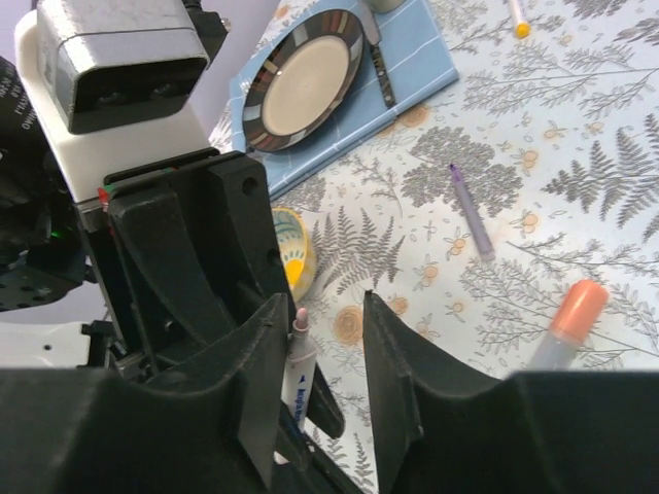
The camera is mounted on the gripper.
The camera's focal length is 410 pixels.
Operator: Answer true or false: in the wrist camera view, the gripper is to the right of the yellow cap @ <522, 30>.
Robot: false
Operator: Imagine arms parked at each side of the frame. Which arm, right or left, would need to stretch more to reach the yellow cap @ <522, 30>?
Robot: left
